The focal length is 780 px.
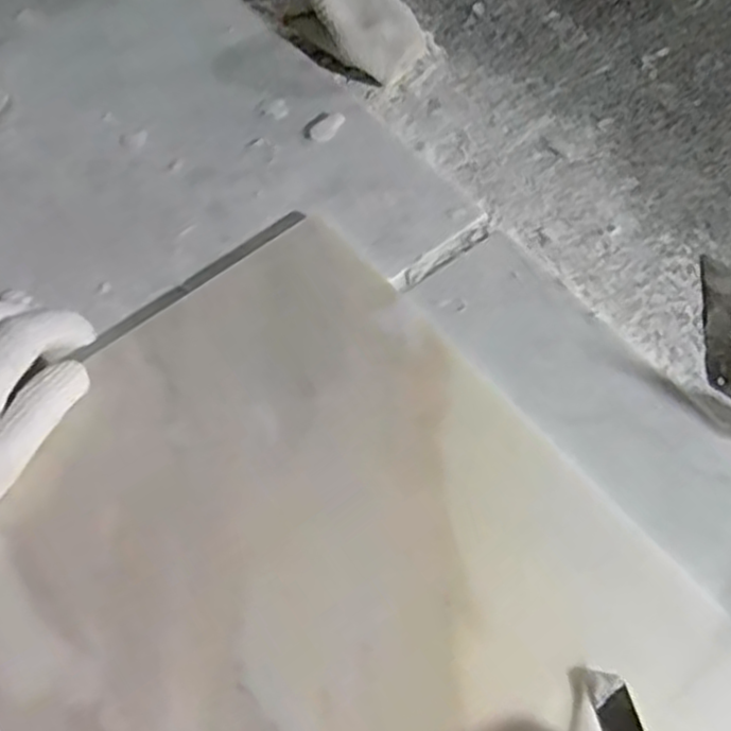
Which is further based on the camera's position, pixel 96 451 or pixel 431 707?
pixel 96 451

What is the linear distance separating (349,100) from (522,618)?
37.3cm

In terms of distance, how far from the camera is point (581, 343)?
0.464 meters

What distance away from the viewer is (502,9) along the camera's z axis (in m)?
0.620

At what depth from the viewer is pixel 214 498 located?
0.416m

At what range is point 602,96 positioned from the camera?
1.878 ft

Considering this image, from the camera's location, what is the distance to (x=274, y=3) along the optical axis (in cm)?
62.1

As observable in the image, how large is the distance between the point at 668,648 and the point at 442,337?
0.664 feet

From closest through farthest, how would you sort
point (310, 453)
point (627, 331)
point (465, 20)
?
point (310, 453) < point (627, 331) < point (465, 20)

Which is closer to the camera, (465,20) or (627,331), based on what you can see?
(627,331)

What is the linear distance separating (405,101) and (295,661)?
0.397m

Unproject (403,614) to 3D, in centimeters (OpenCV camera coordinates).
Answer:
(1.9, 12.4, 38.6)

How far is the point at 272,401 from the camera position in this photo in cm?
44.0

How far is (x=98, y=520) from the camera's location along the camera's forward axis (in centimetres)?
41.4

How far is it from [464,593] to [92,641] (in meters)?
0.185

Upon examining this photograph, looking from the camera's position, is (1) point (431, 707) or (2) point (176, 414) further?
(2) point (176, 414)

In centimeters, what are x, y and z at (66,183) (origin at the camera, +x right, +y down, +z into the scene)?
(-20.7, -12.6, 54.2)

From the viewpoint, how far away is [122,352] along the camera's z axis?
465 millimetres

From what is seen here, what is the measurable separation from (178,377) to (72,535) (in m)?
0.105

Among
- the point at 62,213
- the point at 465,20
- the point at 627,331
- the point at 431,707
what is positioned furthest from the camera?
the point at 465,20

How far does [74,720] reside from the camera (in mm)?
362

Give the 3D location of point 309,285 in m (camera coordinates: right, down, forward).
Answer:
(-0.034, -0.048, 0.476)

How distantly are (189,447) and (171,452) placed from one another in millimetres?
10
